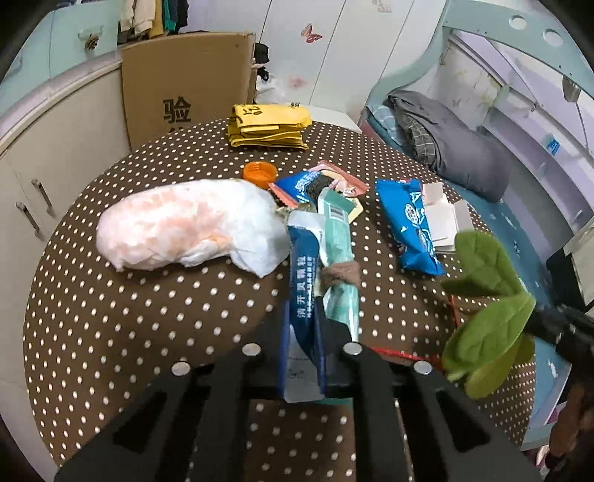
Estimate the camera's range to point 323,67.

42.3 inches

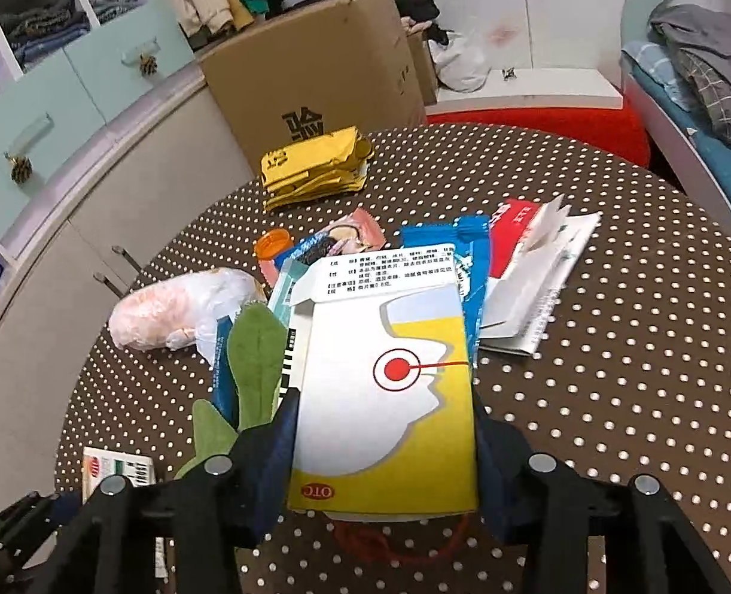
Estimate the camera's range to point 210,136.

32.8 inches

